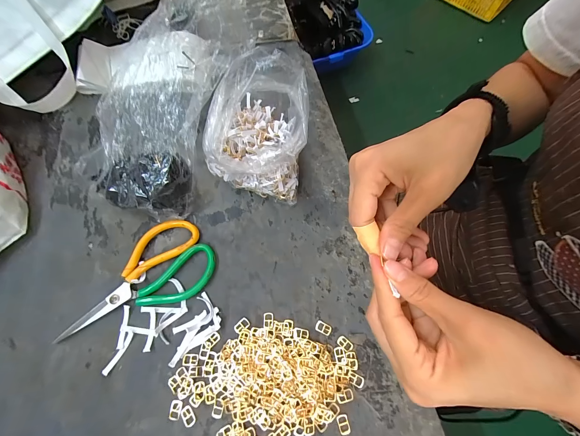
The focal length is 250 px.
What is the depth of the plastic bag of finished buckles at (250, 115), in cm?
33.3
